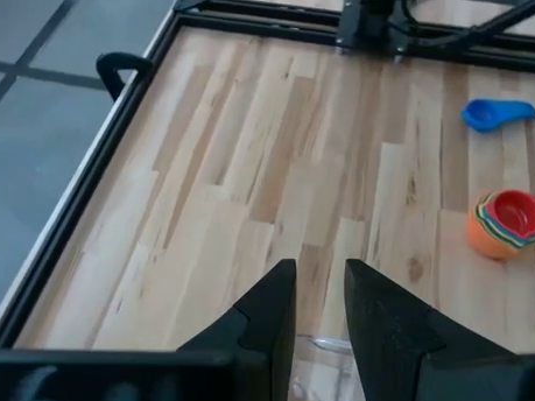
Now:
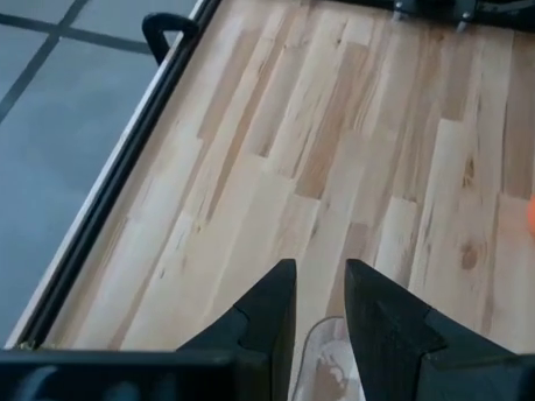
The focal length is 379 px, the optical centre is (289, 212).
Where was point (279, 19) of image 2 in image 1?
[229, 56]
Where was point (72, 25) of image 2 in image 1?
[30, 64]
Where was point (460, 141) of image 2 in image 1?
[402, 163]
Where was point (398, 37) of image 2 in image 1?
[341, 70]
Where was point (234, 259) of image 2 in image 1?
[192, 286]
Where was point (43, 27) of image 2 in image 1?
[0, 67]
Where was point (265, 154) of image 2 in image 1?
[219, 182]
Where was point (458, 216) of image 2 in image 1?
[403, 232]
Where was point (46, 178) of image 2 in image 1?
[1, 219]
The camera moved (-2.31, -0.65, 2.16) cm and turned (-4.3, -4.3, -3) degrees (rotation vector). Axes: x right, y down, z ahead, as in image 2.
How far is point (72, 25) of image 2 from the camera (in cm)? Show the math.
Match in image 1: (30, 64)
Lens distortion: small
Corrected for the turn = (30, 64) rotated by (4.3, 4.3, 3) degrees = (71, 25)
Shift in x = 71 - 72 = -1 px, too small to triangulate
Depth by eye ≈ 191.6 cm
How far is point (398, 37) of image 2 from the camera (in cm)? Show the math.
Match in image 1: (341, 70)
Lens distortion: small
Corrected for the turn = (341, 70) rotated by (4.3, 4.3, 3) degrees = (381, 38)
Shift in x = 381 - 398 = -17 px
Pixels from centre = 381 - 289 = 92 px
Depth = (focal length * move right - pixels from centre * move ahead) / shift = (379 * (-2.31) - 92 * 2.16) / (-17) = (-875.49 - 198.72) / (-17) = -1074.21 / (-17) = 63.2 cm
